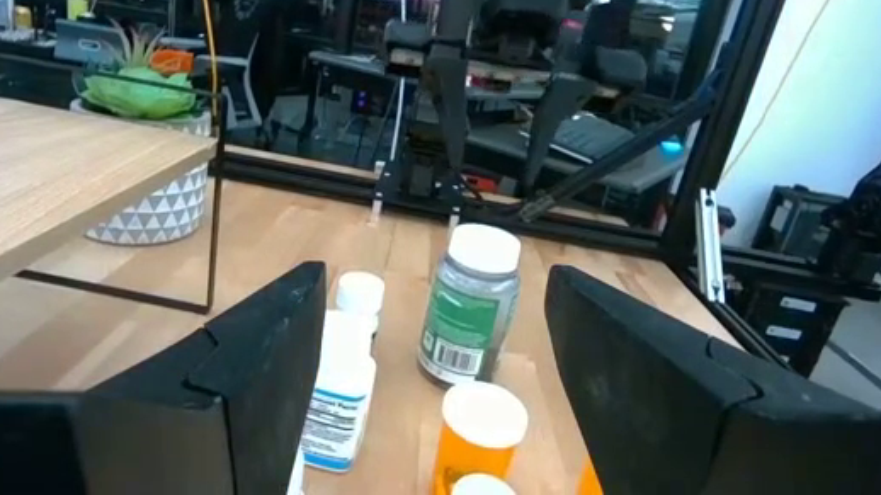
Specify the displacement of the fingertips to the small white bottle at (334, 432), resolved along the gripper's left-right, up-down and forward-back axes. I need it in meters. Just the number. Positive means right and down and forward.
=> -0.042, 0.177, 0.150
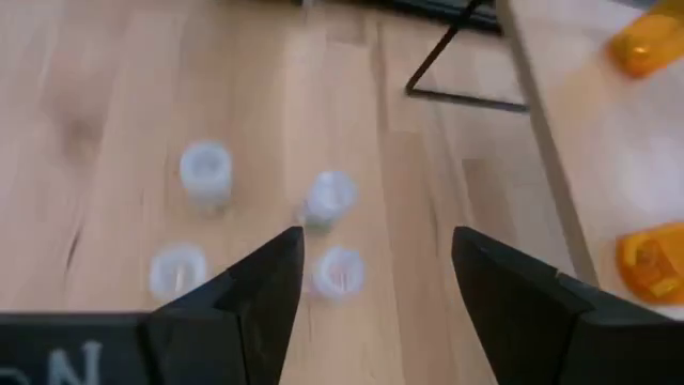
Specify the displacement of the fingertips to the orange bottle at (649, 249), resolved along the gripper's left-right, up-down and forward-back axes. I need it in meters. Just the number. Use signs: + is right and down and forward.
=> 0.145, 0.032, 0.055
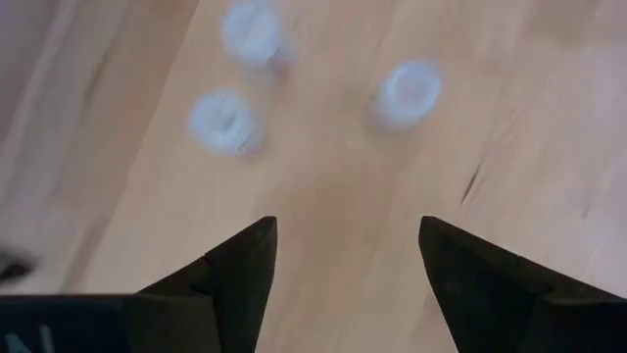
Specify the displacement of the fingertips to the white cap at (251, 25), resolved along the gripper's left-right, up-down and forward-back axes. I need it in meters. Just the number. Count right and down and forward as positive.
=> -0.047, -0.076, 0.099
